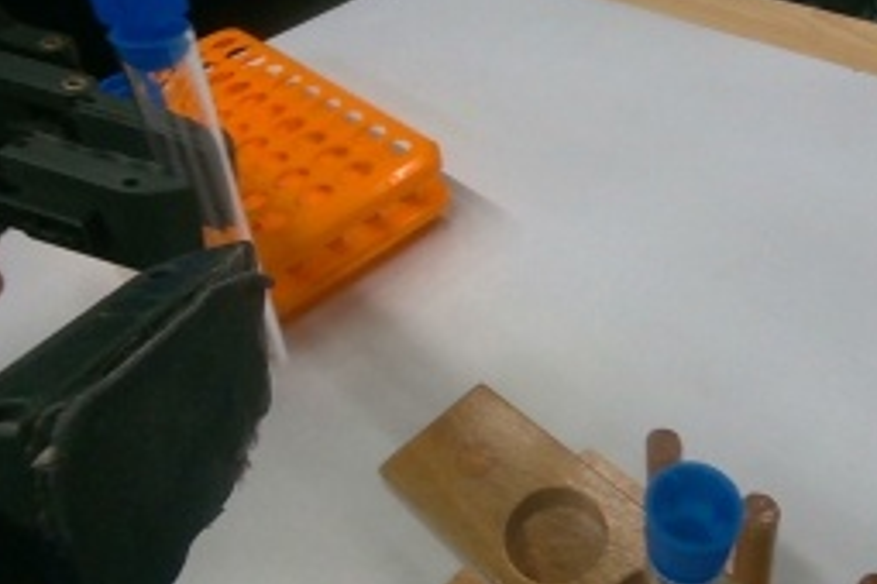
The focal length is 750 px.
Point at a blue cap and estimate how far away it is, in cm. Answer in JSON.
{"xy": [693, 496], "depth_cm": 12.7}
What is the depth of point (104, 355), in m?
0.062
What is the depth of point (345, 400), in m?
0.310
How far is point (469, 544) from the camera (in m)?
0.166
